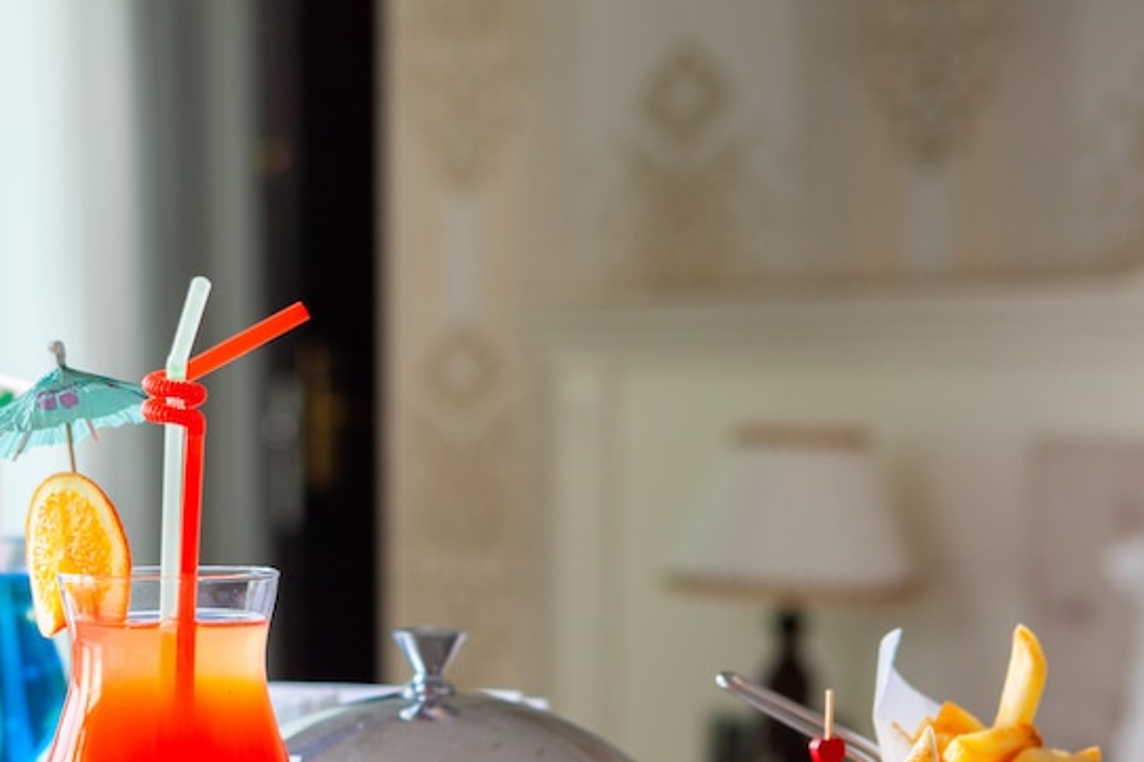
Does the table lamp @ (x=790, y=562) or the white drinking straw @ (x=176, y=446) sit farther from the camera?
The table lamp
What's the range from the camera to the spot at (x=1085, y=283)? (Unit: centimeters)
~378.7 cm
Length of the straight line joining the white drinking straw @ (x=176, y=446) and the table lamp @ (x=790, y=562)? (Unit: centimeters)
~247.5 cm
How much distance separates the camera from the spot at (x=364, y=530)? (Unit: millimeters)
~4497 mm
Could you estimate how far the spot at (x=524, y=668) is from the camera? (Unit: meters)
~4.300 m
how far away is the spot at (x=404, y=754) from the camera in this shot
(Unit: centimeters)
~148.3 cm
